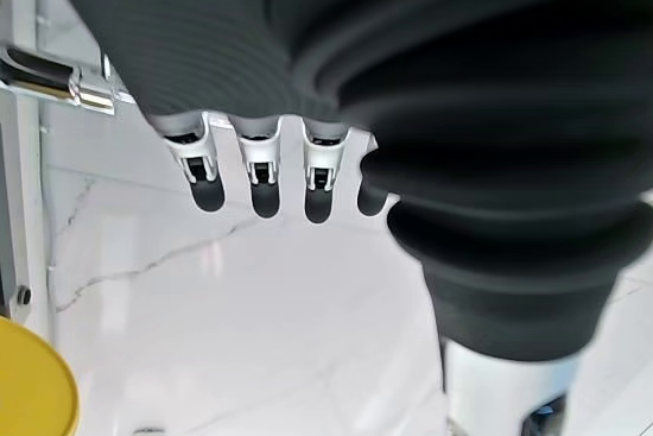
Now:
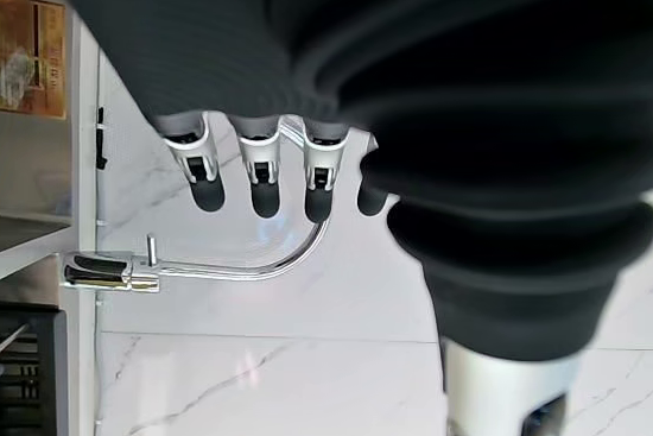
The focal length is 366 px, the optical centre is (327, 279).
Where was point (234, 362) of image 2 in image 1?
[200, 228]
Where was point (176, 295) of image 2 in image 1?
[137, 135]
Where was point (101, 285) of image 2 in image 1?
[44, 93]
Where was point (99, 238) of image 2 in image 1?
[40, 40]
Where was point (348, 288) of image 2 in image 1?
hidden
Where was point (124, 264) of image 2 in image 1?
[70, 69]
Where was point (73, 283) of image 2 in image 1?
[7, 83]
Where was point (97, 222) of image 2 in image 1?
[38, 18]
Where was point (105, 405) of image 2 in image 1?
[57, 252]
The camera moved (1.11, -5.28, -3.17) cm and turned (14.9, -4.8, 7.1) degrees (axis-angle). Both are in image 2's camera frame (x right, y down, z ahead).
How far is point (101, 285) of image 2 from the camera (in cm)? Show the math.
In image 1: (44, 93)
Lens distortion: small
Without the rotation = (44, 93) rotated by (-14.9, 4.8, -7.1) degrees = (96, 236)
Disparity in y = 236 − 285 = -49 px
Pixels from centre = 236 − 279 = -43 px
Depth = (focal length × move down − pixels from centre × move ahead) ÷ disparity = (366 × (-5.28) − (-43) × (-3.17)) ÷ (-49) = (-1932.48 − 136.31) ÷ (-49) = -2068.79 ÷ (-49) = 42.2 cm
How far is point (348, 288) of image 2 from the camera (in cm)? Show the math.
In image 1: hidden, so can't triangulate
Depth ≈ 66.8 cm
